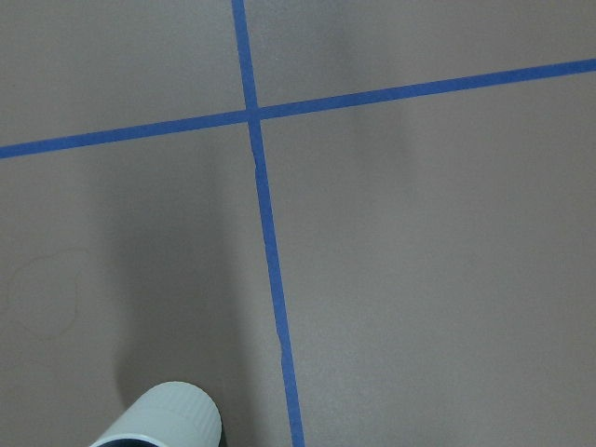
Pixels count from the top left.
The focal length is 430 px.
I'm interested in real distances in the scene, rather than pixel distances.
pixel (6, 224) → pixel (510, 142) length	17 inches
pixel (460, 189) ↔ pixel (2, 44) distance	16 inches
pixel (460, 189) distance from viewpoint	14 inches
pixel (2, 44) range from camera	14 inches
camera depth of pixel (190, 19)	14 inches
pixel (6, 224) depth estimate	14 inches
